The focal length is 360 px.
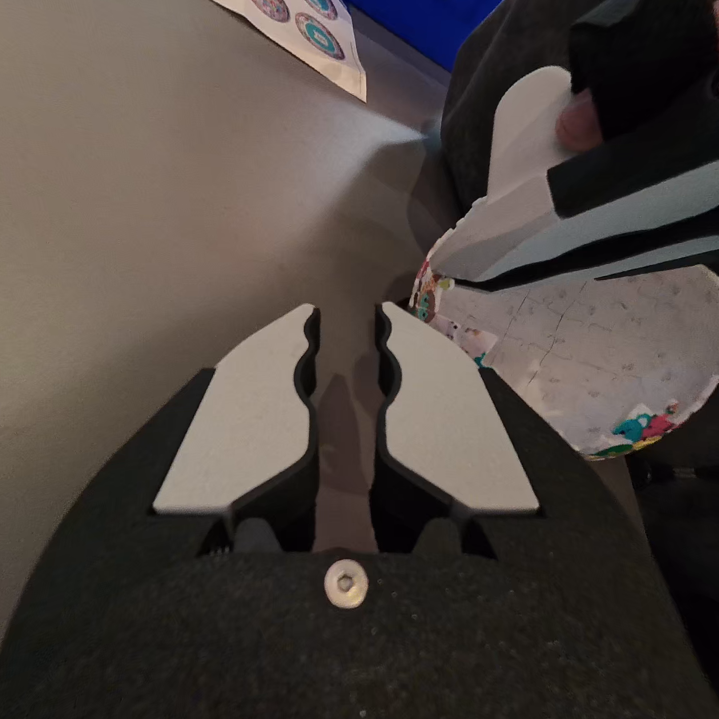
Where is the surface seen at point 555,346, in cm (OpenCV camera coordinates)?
(9.5, -0.7, 17.7)

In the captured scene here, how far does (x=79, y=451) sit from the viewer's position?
0.11 meters

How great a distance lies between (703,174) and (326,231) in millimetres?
162

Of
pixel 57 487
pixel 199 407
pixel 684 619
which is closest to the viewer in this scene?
pixel 199 407

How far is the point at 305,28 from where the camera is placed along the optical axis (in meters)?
0.26

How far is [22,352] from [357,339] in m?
0.13

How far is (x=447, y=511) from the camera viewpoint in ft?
0.22

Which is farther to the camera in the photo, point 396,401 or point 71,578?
point 396,401

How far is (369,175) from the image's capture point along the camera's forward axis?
24.9cm

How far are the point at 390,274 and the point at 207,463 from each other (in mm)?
182

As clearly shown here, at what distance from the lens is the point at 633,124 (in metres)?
0.08

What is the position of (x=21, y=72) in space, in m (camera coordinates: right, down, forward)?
(-0.129, -0.110, 0.126)

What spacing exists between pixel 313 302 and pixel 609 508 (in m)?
0.15

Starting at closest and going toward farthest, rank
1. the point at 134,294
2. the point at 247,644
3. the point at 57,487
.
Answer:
the point at 247,644 < the point at 57,487 < the point at 134,294

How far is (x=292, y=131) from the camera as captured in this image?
21.3cm

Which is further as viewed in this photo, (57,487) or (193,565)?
(57,487)

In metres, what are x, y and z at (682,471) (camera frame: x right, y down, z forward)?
(0.295, 0.100, 0.343)

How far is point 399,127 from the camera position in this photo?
0.30 meters

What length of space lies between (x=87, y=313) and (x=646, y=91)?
168mm

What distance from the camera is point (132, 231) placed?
0.14 meters

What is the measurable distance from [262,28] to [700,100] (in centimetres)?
26.7

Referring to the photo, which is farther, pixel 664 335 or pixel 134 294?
pixel 664 335

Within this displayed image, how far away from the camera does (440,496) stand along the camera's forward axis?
2.61 inches
